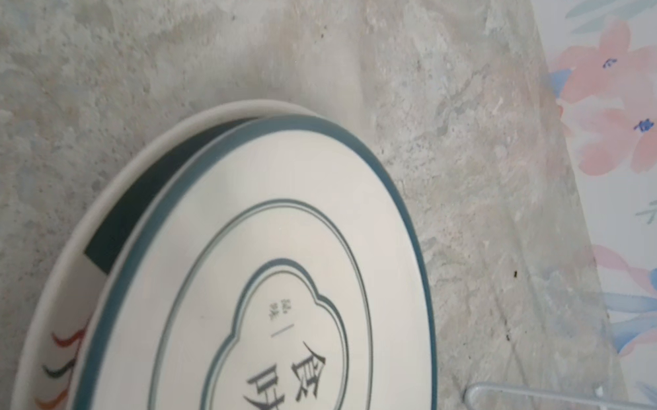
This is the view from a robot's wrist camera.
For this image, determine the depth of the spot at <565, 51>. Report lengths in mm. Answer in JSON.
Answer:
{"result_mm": 467}
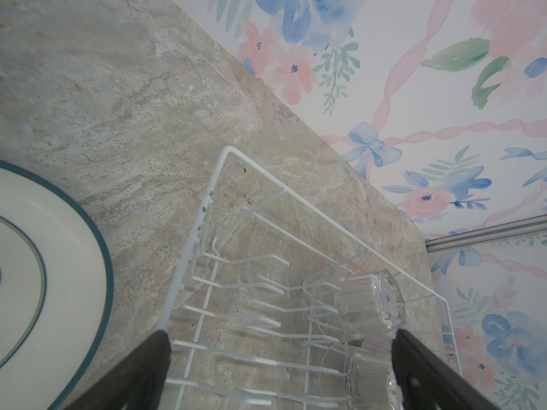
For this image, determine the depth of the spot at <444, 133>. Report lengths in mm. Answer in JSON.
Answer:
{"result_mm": 464}
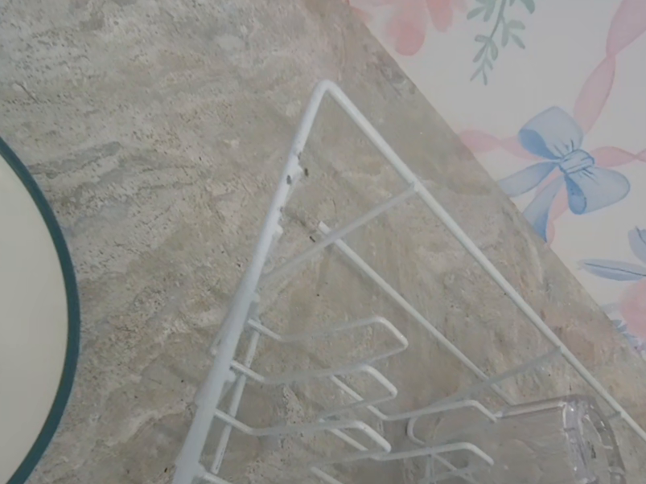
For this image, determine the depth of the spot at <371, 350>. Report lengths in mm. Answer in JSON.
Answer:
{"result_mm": 367}
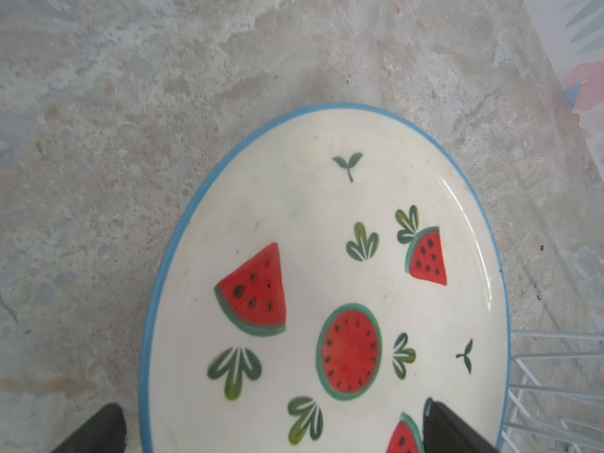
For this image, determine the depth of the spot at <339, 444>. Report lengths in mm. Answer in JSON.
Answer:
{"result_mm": 137}
